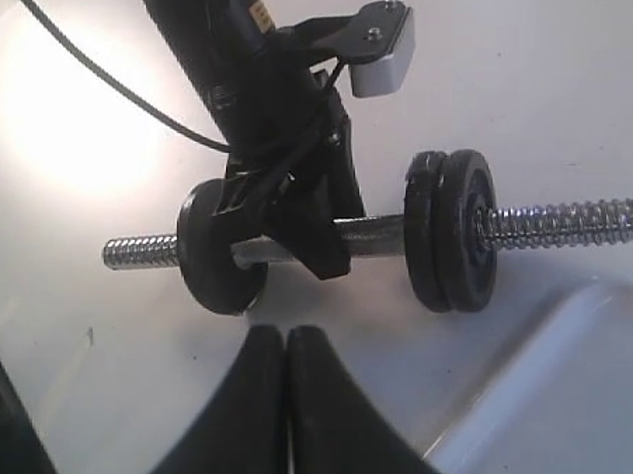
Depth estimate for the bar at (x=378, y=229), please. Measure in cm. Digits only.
38.8

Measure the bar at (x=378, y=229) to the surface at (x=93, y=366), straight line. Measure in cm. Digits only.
25.3

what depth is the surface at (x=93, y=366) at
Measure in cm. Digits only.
50.8

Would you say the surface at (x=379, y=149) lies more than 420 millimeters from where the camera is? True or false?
True.

